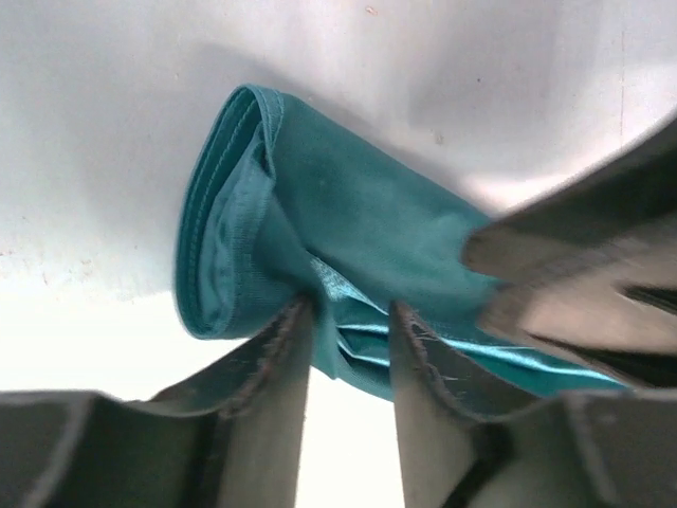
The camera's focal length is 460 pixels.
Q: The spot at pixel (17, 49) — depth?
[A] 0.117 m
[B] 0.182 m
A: A
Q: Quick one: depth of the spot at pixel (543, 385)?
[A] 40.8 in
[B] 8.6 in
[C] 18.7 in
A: B
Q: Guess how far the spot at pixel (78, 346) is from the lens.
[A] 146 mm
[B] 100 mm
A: A
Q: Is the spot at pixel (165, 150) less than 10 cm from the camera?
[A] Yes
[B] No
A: B
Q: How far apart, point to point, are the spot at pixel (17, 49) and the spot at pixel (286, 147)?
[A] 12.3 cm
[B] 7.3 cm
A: B
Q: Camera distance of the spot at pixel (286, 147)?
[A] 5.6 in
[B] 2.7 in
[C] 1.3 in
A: A
